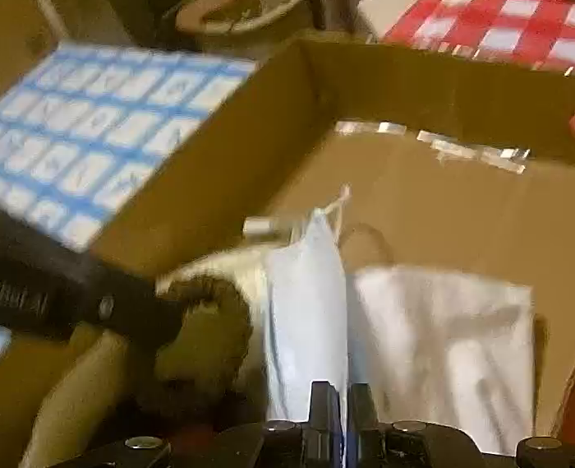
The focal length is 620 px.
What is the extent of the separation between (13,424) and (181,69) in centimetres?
97.8

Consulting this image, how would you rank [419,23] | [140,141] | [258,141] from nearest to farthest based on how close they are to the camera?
[258,141] → [419,23] → [140,141]

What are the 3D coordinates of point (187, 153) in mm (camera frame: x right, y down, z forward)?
(-53, -43, 322)

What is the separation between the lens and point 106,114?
1.120m

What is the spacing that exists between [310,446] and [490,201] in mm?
249

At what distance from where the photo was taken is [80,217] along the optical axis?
91.2 centimetres

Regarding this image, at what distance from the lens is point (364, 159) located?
37.2cm

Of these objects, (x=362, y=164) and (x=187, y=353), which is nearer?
(x=187, y=353)

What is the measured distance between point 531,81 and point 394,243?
11.5 centimetres

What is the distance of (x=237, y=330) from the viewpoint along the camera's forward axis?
233 millimetres

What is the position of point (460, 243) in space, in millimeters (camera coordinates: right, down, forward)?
(89, 5, 309)

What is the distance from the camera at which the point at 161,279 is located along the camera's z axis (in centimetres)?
32.1

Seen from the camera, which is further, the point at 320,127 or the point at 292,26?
the point at 292,26

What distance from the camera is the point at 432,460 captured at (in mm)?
91

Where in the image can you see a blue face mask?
(308, 308)

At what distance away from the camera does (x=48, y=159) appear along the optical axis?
1.074 metres

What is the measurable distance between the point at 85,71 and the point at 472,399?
127.6 centimetres

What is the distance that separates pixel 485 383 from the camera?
0.219m

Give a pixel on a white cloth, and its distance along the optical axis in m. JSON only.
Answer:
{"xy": [444, 347], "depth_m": 0.222}
